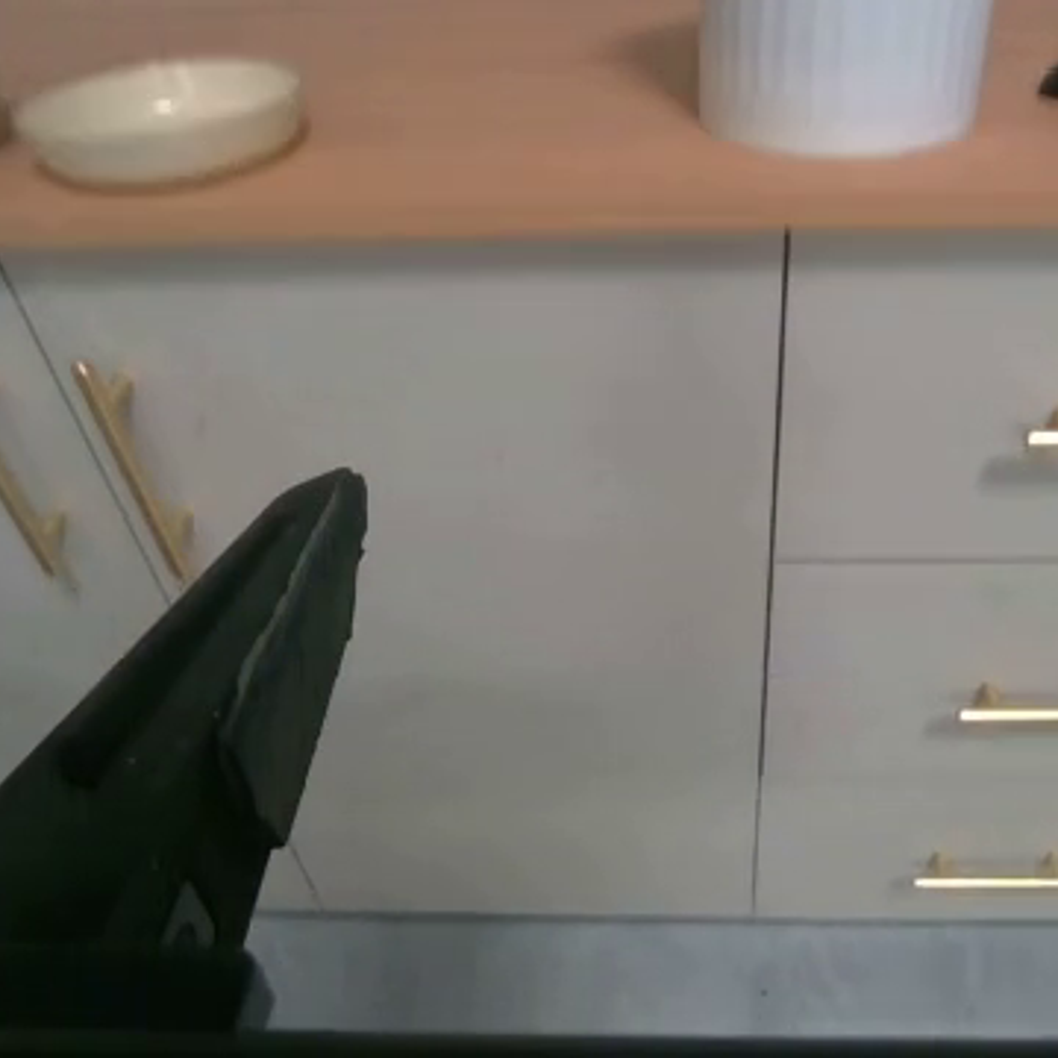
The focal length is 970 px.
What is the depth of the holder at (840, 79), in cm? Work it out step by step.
Physical span ≈ 12.2 cm
Edge pixels: (700, 79), (980, 79)
Span in the image = 980 - 700 = 280 px
Depth = focal length × physical span / span in the image = 970 × 12.2 / 280 = 42.3 cm
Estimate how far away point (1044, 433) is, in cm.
47.1
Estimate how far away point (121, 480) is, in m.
0.52
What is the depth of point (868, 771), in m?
0.68
